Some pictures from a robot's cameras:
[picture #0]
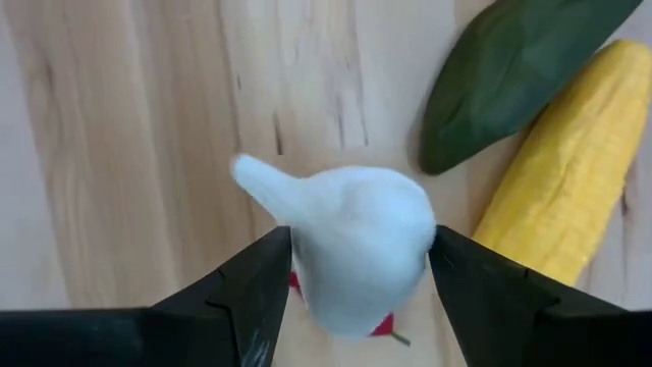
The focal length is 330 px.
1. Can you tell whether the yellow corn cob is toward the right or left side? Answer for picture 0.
right
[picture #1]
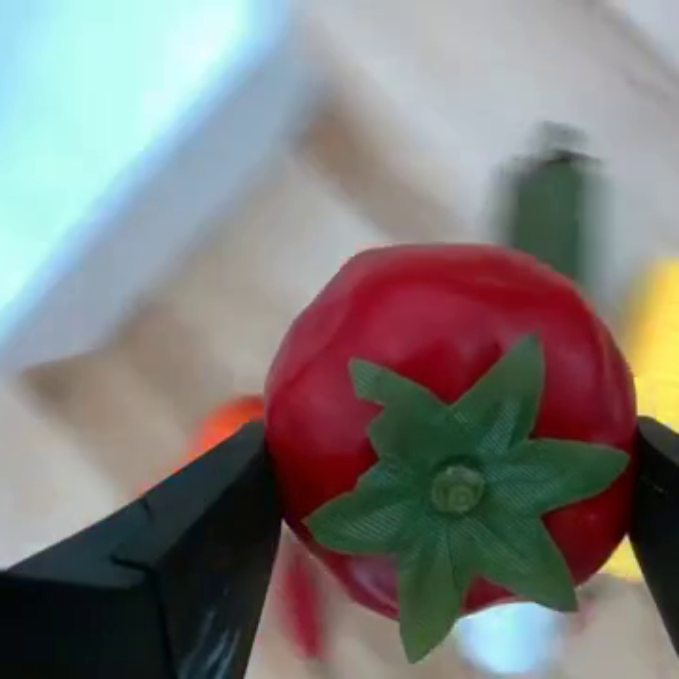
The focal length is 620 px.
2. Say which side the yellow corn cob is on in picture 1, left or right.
right
